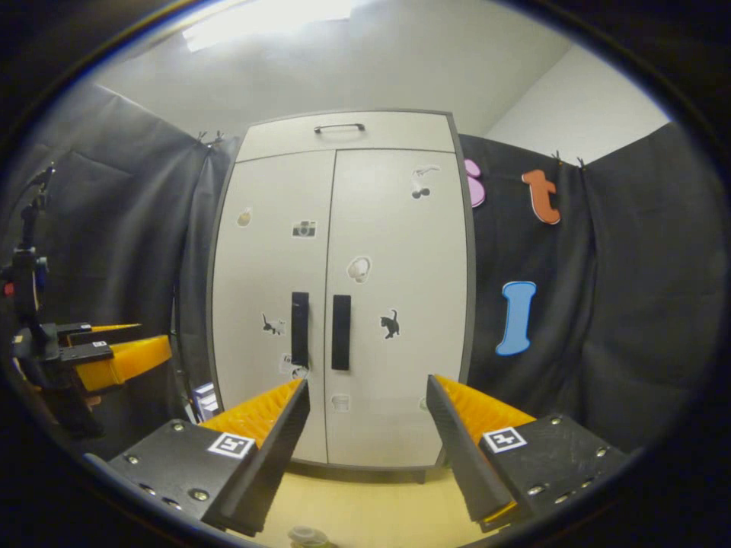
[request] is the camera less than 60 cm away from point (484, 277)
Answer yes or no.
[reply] no
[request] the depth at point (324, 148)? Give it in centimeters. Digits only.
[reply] 48.0
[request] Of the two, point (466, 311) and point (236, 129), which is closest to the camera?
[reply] point (466, 311)
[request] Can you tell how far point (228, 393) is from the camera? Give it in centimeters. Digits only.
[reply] 44.3
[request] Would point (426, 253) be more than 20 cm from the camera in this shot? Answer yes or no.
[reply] yes
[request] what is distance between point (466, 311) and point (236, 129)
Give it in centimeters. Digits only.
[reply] 235.6
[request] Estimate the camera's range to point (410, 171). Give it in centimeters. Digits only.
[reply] 46.3
